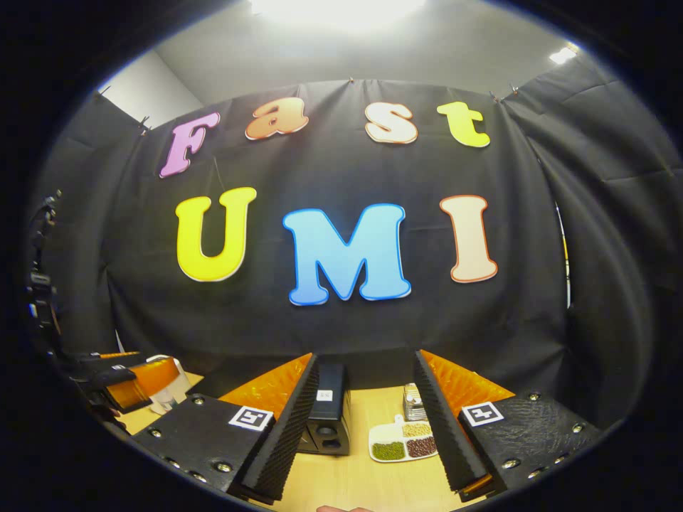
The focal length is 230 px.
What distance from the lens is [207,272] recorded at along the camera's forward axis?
65.3 centimetres

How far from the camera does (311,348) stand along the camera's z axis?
0.65m

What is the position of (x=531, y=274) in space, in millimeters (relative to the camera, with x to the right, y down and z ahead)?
(682, 74, 617)

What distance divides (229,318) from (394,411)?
59.9 cm

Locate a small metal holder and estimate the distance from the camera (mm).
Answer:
[413,402], 464 mm

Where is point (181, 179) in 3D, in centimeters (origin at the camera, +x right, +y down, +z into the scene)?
(-60.6, -32.3, 65.3)

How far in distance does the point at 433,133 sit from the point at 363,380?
106.8 cm

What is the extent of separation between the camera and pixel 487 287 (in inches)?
25.74

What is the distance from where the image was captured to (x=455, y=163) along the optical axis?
2.347ft

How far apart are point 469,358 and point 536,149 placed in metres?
1.06

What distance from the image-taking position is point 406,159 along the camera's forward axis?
0.72m

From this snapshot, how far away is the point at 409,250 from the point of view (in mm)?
678

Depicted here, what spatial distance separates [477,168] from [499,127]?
0.40m

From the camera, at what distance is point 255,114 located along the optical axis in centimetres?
73.5

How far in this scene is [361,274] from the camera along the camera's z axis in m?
0.67
